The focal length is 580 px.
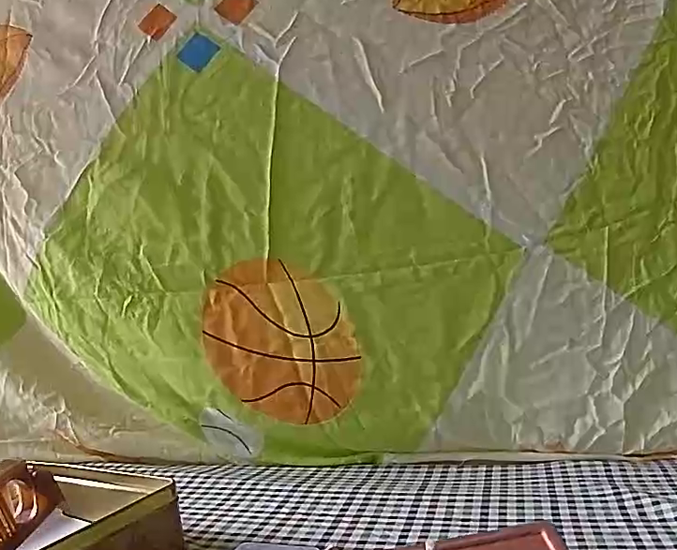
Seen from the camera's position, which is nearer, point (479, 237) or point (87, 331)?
point (479, 237)

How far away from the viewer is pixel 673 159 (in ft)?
1.637

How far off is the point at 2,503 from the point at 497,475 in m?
0.436

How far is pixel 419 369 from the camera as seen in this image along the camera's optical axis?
52.3 centimetres

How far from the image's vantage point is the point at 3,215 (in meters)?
0.599

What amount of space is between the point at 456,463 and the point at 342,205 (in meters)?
0.269

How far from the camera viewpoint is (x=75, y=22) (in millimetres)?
602

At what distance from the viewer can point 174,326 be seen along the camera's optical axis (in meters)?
0.560

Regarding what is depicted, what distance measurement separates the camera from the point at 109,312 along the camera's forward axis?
1.887 ft

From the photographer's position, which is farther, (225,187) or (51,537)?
(225,187)

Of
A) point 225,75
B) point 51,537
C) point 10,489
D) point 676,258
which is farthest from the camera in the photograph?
point 225,75

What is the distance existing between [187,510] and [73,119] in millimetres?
439

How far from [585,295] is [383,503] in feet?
0.874

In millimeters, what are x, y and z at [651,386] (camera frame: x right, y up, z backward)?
(297, -95, -485)

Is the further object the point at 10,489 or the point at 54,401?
the point at 54,401

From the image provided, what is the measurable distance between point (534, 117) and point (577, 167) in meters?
0.063

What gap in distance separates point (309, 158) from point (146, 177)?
0.169 metres

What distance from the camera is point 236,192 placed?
556mm

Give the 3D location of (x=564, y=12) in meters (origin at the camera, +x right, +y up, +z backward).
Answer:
(0.217, 0.289, -0.528)

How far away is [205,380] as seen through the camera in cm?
55.5

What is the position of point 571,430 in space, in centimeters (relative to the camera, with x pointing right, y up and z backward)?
(22.0, -14.2, -49.9)

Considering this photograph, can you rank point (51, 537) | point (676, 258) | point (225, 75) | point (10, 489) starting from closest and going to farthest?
point (10, 489), point (51, 537), point (676, 258), point (225, 75)

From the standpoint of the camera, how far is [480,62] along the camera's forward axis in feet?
1.756
